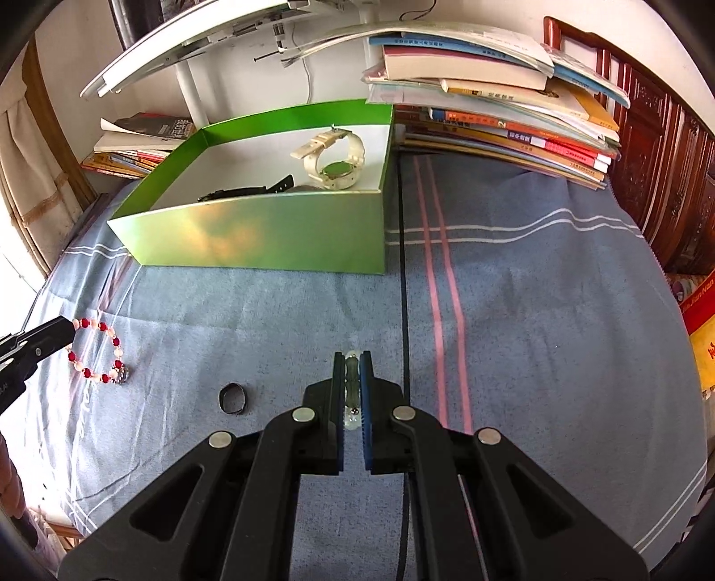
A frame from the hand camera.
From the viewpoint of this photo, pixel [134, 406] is 15.2 centimeters away.
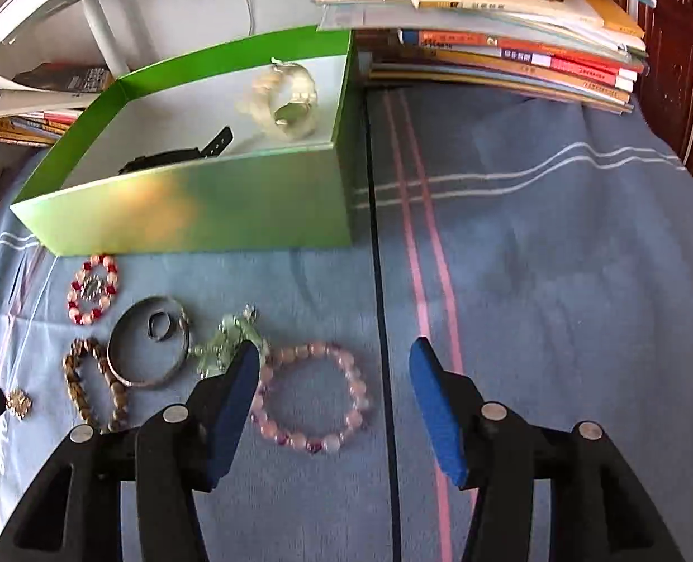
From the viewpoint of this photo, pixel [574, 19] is 17.3 centimeters away.
